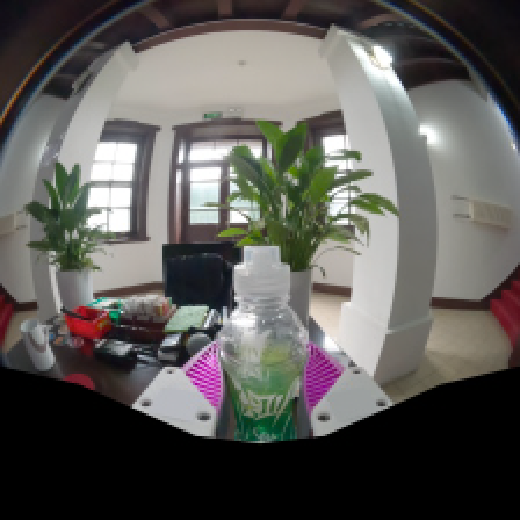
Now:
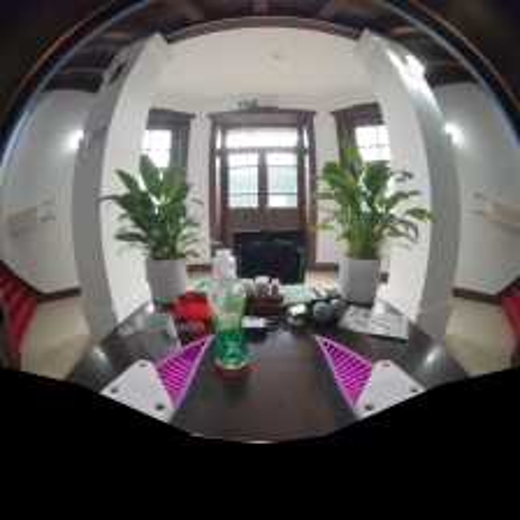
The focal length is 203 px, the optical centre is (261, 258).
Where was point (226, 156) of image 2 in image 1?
[188, 170]
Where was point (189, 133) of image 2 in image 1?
[153, 146]
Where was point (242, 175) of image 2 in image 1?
[203, 189]
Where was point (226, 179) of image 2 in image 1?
[187, 194]
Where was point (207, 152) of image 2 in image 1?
[169, 165]
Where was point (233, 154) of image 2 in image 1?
[195, 168]
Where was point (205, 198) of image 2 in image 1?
[164, 213]
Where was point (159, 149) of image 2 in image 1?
[123, 163]
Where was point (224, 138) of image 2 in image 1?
[187, 151]
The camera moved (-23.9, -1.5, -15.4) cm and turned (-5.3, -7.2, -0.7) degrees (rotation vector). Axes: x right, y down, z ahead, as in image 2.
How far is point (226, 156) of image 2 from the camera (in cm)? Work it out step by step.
Same point in image 1: (188, 170)
Lens distortion: too large to triangulate
Depth by eye ≈ 342.1 cm
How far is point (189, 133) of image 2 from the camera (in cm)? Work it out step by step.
Same point in image 1: (153, 146)
Lens distortion: too large to triangulate
Depth by eye ≈ 297.4 cm
